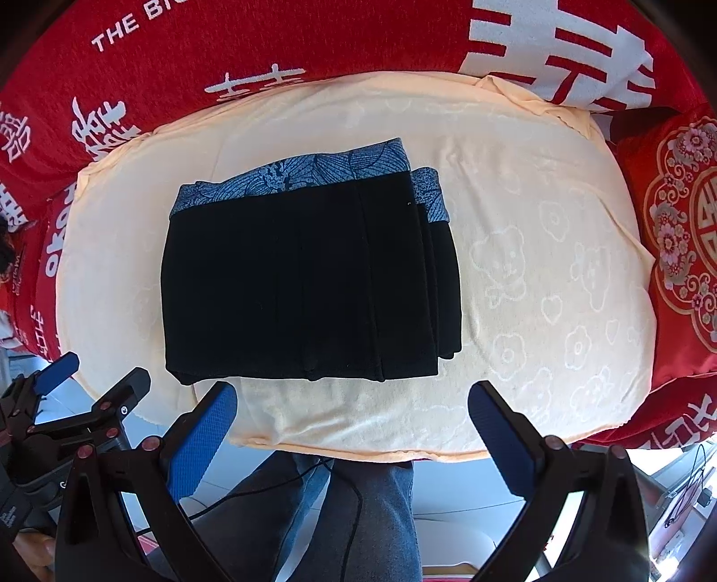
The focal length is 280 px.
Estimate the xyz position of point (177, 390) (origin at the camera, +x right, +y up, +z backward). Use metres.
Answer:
(-0.246, -0.123, -0.321)

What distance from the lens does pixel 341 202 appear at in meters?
0.208

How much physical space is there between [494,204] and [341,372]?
9.14 inches

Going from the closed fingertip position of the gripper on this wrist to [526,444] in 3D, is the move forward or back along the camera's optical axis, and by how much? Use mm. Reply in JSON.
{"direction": "back", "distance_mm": 66}

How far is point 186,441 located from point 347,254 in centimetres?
16.5

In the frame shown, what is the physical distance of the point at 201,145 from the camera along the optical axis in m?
0.331

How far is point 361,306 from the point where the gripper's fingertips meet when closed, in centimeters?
7.8

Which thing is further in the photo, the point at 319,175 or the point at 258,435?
the point at 258,435

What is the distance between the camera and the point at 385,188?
19.7cm

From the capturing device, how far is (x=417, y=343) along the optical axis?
7.47 inches

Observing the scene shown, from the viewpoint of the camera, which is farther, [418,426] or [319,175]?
[418,426]

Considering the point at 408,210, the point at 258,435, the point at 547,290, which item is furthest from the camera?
the point at 258,435

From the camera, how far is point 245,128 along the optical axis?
0.320 meters

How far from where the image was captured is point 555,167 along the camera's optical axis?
24.9 centimetres

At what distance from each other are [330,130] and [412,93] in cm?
12.3

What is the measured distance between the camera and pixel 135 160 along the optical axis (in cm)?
34.1

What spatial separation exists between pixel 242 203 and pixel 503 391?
314 mm

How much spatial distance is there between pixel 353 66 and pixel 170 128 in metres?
0.321

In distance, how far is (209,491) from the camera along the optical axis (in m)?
0.793

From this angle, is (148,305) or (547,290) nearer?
(547,290)

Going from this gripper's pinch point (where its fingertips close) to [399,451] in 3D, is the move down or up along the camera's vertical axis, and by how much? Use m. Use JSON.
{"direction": "down", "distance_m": 0.128}

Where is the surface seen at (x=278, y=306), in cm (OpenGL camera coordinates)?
(-5.7, -0.2, -21.3)

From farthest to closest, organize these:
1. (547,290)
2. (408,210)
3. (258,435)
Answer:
(258,435) → (547,290) → (408,210)

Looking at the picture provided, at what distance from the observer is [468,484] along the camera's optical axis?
67.0 centimetres

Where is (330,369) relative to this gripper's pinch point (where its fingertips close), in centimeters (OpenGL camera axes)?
(-1.7, -1.3, -7.3)

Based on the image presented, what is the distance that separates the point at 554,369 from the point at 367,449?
0.746ft

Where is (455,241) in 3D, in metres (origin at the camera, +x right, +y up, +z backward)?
(0.104, 0.062, -0.258)
